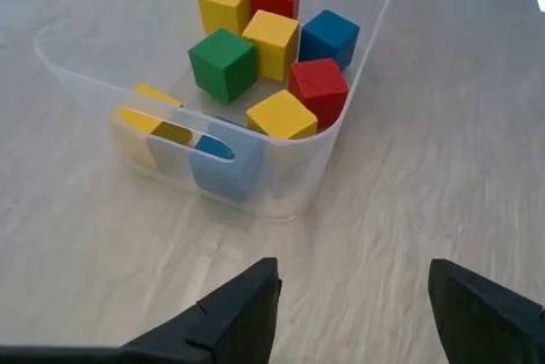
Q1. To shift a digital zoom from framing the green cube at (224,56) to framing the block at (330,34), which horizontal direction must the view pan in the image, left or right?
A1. Right.

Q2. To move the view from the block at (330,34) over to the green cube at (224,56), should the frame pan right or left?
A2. Left.

